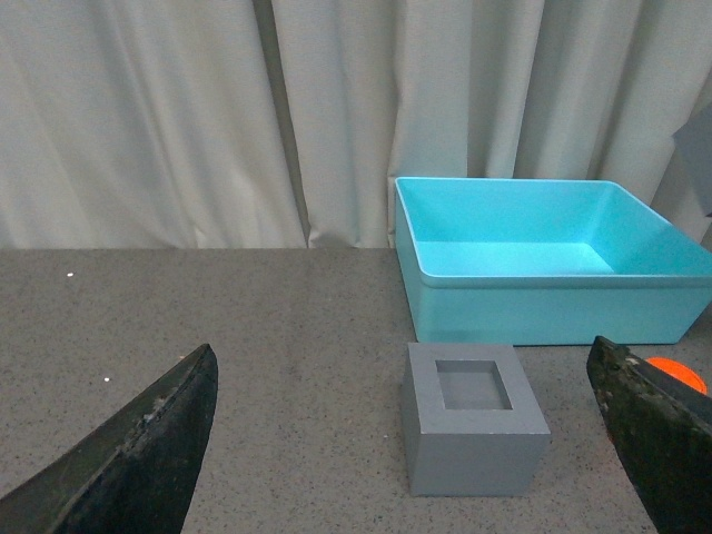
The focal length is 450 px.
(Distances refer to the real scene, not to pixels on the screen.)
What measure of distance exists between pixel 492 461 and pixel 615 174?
1.599 ft

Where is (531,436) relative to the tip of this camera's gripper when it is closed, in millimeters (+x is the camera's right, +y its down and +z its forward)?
(111, 94, 203)

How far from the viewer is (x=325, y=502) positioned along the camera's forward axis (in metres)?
0.341

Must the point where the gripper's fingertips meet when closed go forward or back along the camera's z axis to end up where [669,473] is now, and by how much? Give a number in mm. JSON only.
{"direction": "back", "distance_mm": 25}

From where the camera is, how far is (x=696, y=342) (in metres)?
0.493

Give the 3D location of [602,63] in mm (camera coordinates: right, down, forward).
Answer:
(298, -253, 530)

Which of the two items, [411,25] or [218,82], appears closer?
[411,25]

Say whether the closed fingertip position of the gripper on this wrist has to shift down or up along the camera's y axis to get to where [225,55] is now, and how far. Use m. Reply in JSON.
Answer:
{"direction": "up", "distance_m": 0.268}

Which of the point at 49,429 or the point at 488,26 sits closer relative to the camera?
the point at 49,429

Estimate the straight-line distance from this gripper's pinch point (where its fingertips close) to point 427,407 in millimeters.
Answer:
236

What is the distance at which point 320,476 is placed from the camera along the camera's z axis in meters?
0.358

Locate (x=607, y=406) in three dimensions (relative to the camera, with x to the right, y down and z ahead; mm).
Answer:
(53, 28, 92)

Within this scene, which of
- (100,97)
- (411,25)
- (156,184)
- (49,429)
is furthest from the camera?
(156,184)

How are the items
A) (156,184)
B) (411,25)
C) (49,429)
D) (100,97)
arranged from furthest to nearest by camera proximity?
(156,184), (100,97), (411,25), (49,429)

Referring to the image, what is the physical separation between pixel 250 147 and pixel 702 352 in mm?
575

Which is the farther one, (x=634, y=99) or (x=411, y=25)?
(x=634, y=99)

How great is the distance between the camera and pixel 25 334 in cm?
48.5

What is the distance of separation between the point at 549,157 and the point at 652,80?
0.142 metres

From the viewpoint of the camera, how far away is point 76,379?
433 mm

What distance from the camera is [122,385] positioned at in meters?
0.429

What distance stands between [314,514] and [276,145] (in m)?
0.420

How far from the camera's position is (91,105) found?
1.713ft

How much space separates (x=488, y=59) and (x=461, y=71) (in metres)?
0.045

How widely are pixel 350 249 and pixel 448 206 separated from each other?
0.154 metres

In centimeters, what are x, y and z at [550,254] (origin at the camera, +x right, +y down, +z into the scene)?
(28.6, -2.9, 65.0)

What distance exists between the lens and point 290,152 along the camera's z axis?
1.914 ft

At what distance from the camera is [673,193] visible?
2.102 feet
